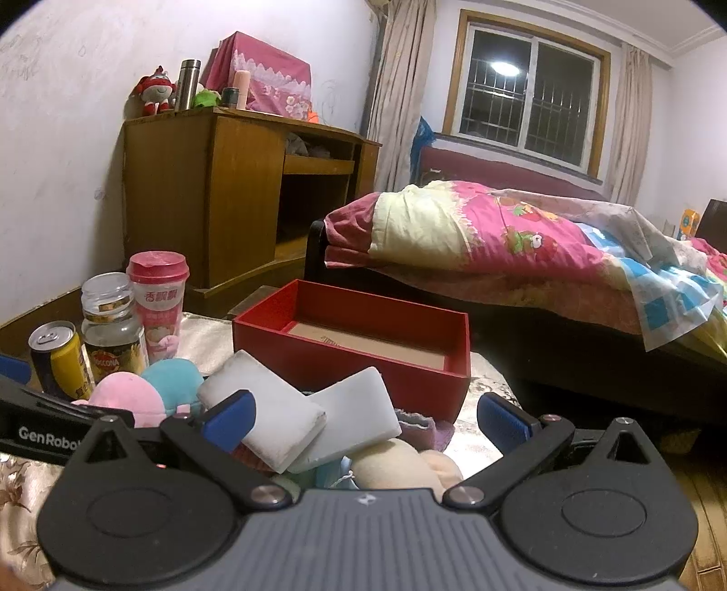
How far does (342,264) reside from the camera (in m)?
0.636

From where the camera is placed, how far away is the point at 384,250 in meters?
0.595

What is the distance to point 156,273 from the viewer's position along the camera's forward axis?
1.028 feet

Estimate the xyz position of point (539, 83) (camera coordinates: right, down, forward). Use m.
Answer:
(1.585, -2.136, 2.266)

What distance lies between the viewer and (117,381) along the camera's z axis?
0.691 ft

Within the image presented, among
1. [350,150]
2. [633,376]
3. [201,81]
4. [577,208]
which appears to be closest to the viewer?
[633,376]

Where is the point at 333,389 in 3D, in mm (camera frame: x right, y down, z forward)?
(-27, 58, 267)

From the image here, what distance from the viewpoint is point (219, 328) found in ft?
1.571

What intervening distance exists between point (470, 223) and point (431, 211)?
0.075 meters

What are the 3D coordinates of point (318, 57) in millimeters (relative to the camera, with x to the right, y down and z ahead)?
(-307, -1648, 1680)

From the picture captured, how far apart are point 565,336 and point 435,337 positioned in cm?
29.0

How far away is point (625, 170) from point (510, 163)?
1097 millimetres

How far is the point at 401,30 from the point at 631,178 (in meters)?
2.410

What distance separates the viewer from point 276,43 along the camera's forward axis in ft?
4.174

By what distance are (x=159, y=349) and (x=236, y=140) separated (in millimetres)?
661

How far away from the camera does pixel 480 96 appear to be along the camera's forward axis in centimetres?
251.6

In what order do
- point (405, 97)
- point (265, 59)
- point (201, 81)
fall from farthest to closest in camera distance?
point (405, 97)
point (265, 59)
point (201, 81)

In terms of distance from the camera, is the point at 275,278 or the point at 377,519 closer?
the point at 377,519

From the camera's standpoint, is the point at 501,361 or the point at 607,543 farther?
the point at 501,361

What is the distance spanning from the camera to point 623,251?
54.5cm

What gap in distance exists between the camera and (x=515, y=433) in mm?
97

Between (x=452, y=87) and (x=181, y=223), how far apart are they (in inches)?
109.10

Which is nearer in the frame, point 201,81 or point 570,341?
point 570,341
